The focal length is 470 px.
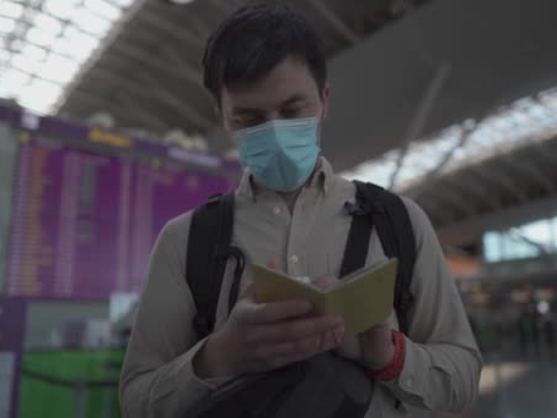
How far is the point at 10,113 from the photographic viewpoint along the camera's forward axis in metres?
5.66

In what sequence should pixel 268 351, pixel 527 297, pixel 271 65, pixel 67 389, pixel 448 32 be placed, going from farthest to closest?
pixel 527 297, pixel 448 32, pixel 67 389, pixel 271 65, pixel 268 351

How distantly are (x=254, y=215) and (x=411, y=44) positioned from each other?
10.3 m

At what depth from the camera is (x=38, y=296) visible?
5.27 m

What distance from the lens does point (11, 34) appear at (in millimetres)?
16679

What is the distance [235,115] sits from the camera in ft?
3.88

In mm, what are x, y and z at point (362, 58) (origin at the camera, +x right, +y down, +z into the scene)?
(2125, -3828, 11992)

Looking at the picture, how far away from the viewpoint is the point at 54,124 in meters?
6.00

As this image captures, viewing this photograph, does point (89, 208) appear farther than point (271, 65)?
Yes

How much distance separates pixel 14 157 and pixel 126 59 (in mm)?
12726

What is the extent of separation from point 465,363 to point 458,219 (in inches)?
1600

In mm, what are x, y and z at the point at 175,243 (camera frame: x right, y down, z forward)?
(-267, 90, 1232)

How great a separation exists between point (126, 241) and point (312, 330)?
5832mm

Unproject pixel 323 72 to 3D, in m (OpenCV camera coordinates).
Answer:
(0.12, -0.35, 1.23)

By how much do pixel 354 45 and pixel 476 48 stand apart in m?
3.96

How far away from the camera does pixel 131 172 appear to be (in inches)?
257

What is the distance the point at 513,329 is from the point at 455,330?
1927 centimetres

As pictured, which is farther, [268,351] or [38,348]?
[38,348]

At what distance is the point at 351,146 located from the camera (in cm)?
1292

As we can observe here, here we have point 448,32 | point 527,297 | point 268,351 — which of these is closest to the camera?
point 268,351

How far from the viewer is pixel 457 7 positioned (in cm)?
906

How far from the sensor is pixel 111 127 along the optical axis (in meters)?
6.54

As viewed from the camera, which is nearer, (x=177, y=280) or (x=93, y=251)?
(x=177, y=280)
